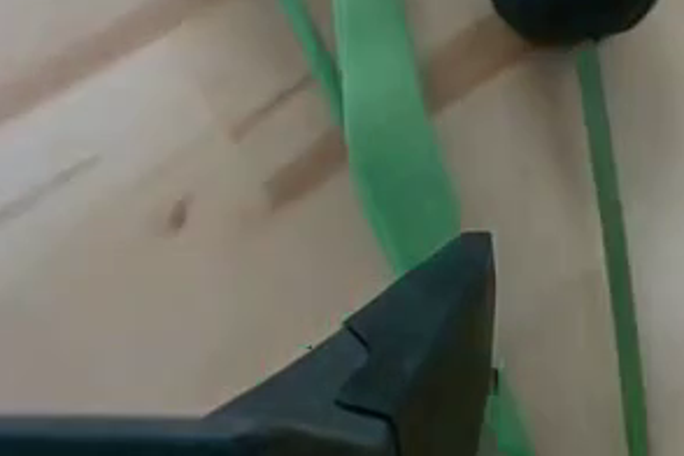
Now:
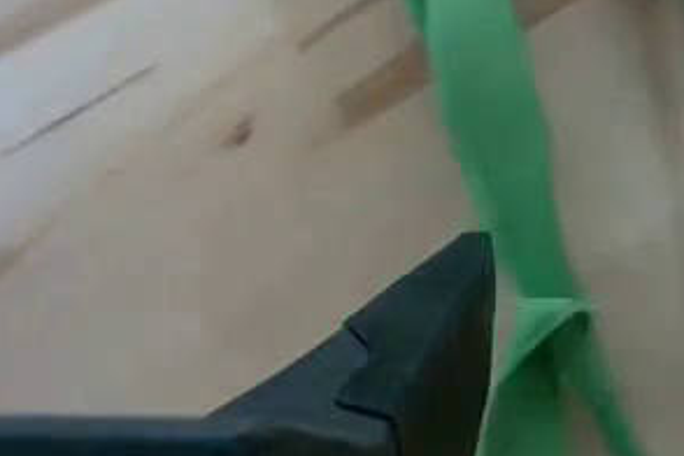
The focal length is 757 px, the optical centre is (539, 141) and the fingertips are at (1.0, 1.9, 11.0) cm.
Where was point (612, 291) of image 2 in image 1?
[521, 349]
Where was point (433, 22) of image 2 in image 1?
[348, 106]
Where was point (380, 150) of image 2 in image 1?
[305, 228]
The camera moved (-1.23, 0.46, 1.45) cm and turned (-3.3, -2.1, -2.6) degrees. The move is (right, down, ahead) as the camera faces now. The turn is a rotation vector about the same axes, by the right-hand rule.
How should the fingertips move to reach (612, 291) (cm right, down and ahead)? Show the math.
Same point in image 1: (521, 349)
Lens distortion: small
Corrected for the turn = (521, 349) rotated by (3.3, 2.1, 2.6) degrees = (541, 302)
Disparity in x = 541 - 612 = -71 px
Pixels from centre = 541 - 539 = 2 px
Depth = (focal length * move right - pixels from centre * move ahead) / disparity = (757 * (-1.23) - 2 * 1.45) / (-71) = (-931.11 - 2.9) / (-71) = -934.01 / (-71) = 13.2 cm
Right of the camera = (x - centre x) * depth / focal length = (612 - 539) * 13.2 / 757 = 1.3 cm
Down from the camera = (y - centre y) * depth / focal length = (291 - 141) * 13.2 / 757 = 2.6 cm
Offset = (right, down, depth) - fingertips = (1.3, 2.6, 13.2) - (1.0, 1.9, 11.0) = (0.3, 0.7, 2.2) cm
Between the fingers? no
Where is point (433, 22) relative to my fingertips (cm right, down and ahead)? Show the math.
Same point in image 1: (348, 106)
Lens distortion: small
Corrected for the turn = (348, 106) rotated by (3.3, 2.1, 2.6) degrees = (379, 55)
Disparity in x = 379 - 433 = -54 px
Pixels from centre = 379 - 539 = -160 px
Depth = (focal length * move right - pixels from centre * move ahead) / disparity = (757 * (-1.23) - (-160) * 1.45) / (-54) = (-931.11 - (-232)) / (-54) = -699.11 / (-54) = 12.9 cm
Right of the camera = (x - centre x) * depth / focal length = (433 - 539) * 12.9 / 757 = -1.8 cm
Down from the camera = (y - centre y) * depth / focal length = (22 - 141) * 12.9 / 757 = -2.0 cm
Offset = (right, down, depth) - fingertips = (-1.8, -2.0, 12.9) - (1.0, 1.9, 11.0) = (-2.8, -3.9, 1.9) cm
Between the fingers? no
